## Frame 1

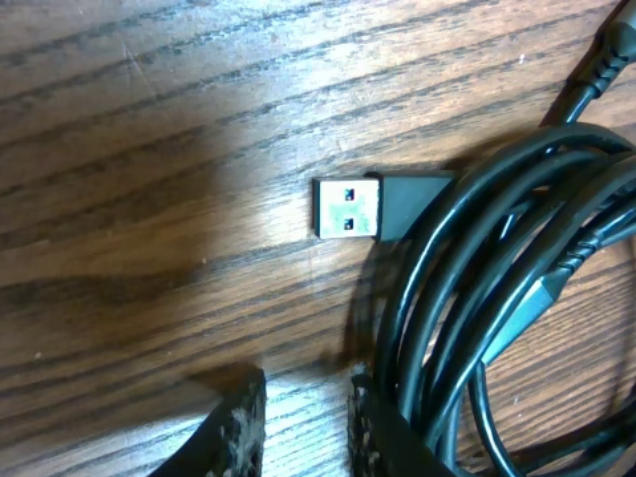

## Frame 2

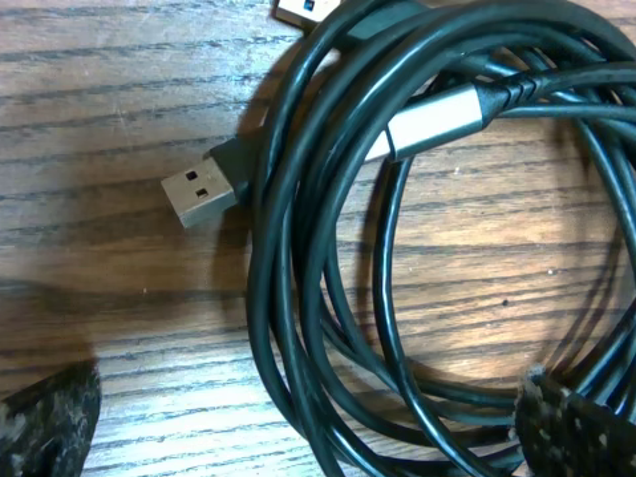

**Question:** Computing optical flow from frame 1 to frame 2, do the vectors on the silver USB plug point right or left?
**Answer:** left

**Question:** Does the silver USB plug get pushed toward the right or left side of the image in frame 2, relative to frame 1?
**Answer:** left

